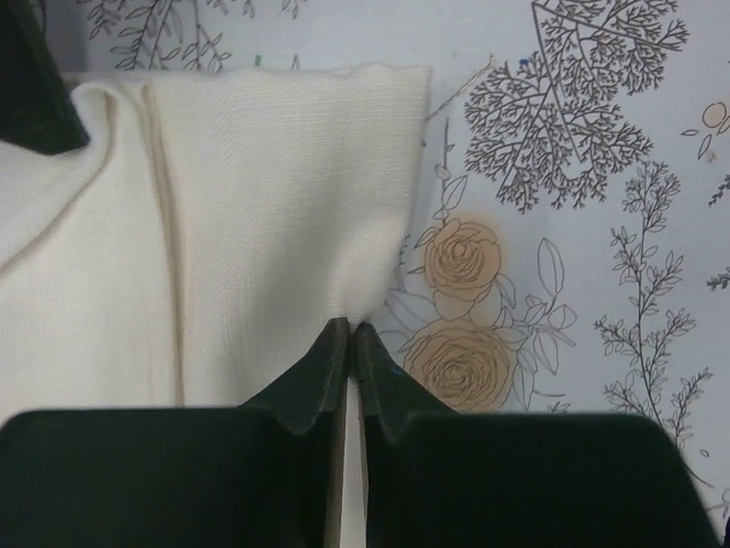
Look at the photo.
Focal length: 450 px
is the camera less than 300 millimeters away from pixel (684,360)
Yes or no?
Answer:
Yes
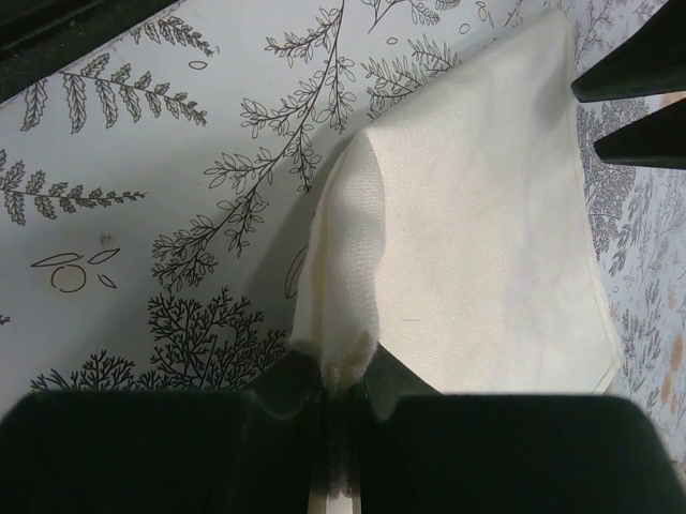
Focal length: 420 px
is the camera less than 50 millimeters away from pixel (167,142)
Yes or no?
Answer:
No
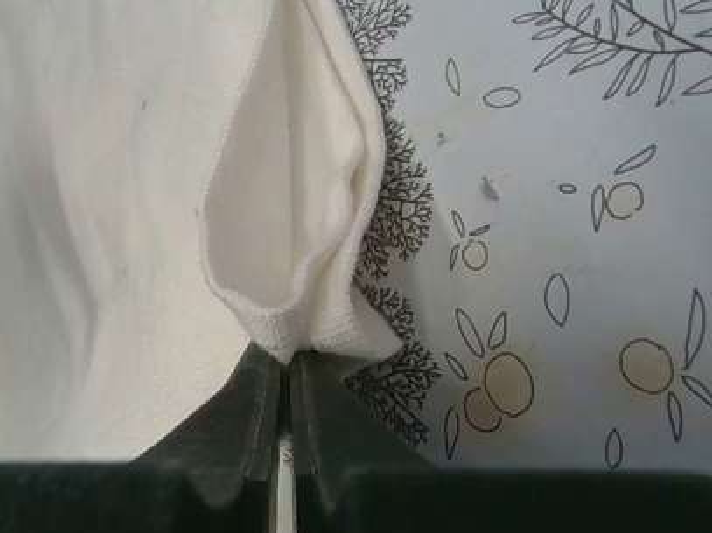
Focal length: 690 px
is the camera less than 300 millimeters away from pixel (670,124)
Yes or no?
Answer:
Yes
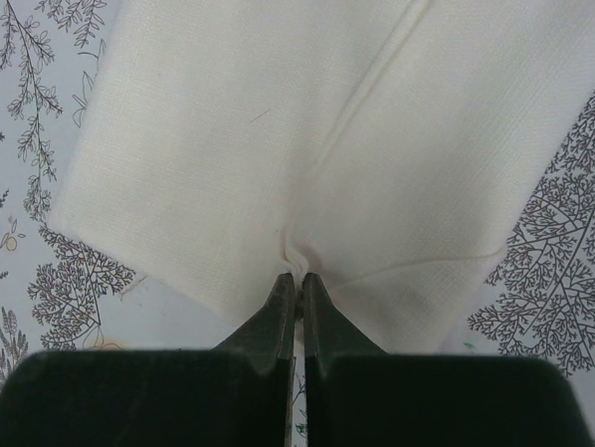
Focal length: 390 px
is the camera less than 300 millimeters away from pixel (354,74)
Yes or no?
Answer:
Yes
